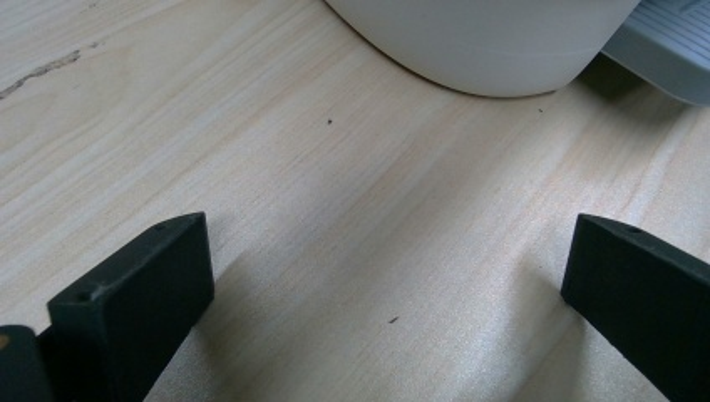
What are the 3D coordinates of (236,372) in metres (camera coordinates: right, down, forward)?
(-0.028, 0.042, 0.087)

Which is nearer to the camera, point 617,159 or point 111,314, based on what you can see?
point 111,314

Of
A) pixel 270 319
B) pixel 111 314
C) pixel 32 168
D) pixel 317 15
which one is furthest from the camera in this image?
pixel 317 15

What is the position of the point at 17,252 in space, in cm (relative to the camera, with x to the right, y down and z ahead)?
(-9.4, 1.5, 10.1)

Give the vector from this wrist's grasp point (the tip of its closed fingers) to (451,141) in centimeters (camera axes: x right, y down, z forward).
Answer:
(2.1, -2.6, 0.5)

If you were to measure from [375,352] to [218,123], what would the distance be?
8.8 cm

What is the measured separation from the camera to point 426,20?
10.8cm

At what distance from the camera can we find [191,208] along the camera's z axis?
10.7 cm

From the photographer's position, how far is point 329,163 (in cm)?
11.4

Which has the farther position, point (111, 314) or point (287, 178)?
point (287, 178)

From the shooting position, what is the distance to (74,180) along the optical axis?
0.366 ft

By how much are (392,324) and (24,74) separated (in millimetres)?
157

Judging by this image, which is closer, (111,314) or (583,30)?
(111,314)

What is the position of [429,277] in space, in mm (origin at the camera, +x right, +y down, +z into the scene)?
(20, 21, 97)

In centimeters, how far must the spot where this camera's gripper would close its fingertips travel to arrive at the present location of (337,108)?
4.3

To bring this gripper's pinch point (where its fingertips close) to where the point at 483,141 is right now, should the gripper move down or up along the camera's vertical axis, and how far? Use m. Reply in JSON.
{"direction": "up", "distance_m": 0.026}

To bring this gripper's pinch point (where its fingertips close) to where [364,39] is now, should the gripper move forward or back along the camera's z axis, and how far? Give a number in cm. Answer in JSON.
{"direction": "forward", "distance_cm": 2.8}

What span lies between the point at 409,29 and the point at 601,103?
2.86 inches

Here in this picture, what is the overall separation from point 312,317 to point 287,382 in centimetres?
1.6

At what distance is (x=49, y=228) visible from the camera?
10.4 cm

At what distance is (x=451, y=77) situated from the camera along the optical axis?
0.120 meters

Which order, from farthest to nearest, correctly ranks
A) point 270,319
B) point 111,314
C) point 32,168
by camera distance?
1. point 32,168
2. point 270,319
3. point 111,314

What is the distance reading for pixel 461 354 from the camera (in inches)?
3.49

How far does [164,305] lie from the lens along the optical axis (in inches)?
2.52

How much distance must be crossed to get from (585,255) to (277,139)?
0.300ft

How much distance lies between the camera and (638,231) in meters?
0.074

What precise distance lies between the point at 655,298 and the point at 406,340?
0.169 ft
